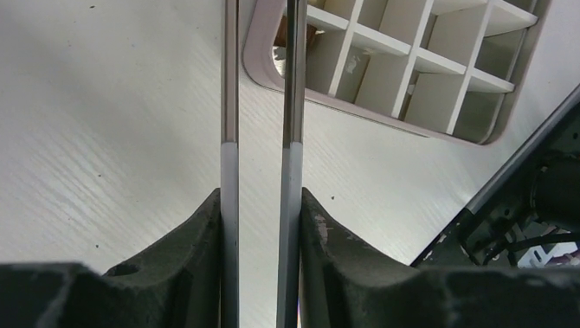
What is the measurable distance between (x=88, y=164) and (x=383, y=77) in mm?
196

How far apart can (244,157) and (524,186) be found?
0.26 metres

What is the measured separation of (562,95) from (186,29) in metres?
0.35

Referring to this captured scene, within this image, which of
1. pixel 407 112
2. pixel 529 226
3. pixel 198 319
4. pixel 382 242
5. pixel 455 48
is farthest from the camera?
pixel 529 226

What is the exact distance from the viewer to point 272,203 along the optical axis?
0.27m

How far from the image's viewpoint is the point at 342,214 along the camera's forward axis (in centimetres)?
29.8

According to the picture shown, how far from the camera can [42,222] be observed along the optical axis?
220 millimetres

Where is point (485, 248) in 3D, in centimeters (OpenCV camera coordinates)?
(17.5, 7.6, 35.1)

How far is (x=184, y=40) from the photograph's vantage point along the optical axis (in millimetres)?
227

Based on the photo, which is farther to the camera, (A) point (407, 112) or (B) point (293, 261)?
(A) point (407, 112)

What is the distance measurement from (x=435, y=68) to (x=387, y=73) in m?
0.04

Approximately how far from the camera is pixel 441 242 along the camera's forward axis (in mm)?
342

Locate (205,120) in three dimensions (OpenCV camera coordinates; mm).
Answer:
(-56, -29, 243)

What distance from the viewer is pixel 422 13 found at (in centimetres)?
22.7

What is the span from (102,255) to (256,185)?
0.11 metres

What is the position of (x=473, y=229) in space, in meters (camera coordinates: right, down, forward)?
(0.162, 0.058, 0.343)

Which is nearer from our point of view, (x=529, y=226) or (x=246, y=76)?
(x=246, y=76)

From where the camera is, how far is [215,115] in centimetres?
24.5

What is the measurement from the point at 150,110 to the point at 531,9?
0.880ft

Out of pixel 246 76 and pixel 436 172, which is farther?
pixel 436 172

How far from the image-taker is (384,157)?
30.2 cm

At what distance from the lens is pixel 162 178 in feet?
0.79

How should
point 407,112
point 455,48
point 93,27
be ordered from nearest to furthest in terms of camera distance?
point 93,27, point 455,48, point 407,112
